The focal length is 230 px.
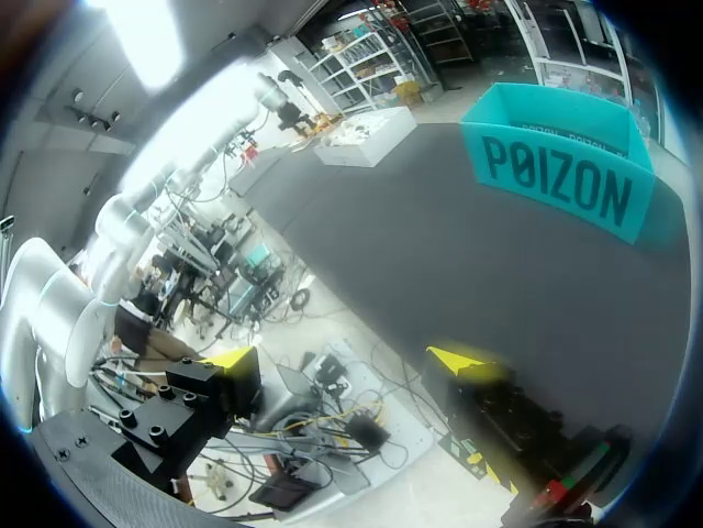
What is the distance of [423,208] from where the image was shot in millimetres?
508

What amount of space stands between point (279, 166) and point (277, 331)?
129.7cm

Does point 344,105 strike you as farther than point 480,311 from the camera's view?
Yes

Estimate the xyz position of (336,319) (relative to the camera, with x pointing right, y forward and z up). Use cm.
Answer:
(-5.3, 149.6, -34.7)

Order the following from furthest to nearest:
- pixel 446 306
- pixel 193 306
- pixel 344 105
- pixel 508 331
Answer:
pixel 344 105
pixel 193 306
pixel 446 306
pixel 508 331

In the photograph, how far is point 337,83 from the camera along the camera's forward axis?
4174 millimetres

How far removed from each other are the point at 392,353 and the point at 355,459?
0.576m

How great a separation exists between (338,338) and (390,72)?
4.058 m

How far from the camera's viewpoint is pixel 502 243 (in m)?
0.344

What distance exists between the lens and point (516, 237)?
13.04 inches

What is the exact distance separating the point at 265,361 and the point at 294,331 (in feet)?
1.205

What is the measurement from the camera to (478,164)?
402 mm

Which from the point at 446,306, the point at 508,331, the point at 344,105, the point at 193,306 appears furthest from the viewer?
the point at 344,105

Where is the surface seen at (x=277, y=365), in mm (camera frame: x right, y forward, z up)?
(-355, 1111, -523)

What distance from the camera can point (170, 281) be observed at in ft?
5.808

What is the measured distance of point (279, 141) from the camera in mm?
4341

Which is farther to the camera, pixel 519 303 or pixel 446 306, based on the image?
pixel 446 306

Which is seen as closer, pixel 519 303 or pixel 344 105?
pixel 519 303

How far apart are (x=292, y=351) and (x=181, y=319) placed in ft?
6.049

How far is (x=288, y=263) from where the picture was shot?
2230 millimetres

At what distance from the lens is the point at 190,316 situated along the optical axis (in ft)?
9.722

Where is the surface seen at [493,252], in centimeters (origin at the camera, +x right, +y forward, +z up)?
(26.3, 34.8, 2.5)

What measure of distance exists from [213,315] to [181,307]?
1.495 feet
